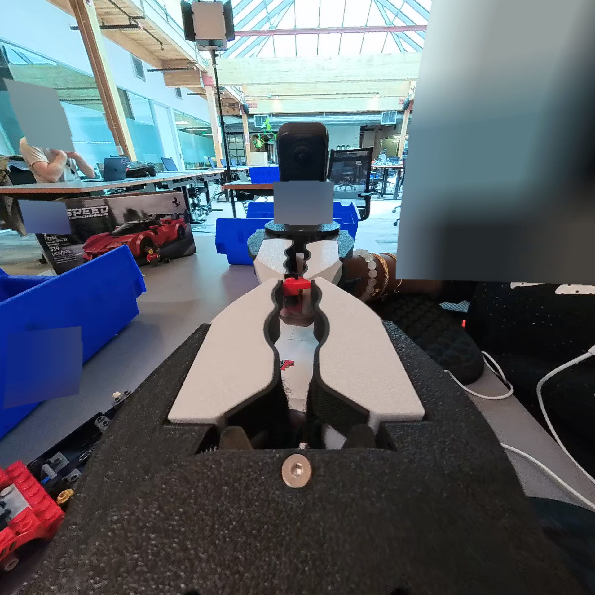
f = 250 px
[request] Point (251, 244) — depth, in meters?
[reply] 0.210
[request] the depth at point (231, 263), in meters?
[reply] 0.548
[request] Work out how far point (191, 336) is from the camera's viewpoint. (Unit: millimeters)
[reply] 90
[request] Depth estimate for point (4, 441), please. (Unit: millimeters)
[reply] 202
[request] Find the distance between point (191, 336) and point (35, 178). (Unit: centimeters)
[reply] 349.0
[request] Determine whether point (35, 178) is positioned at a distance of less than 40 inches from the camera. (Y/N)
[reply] N
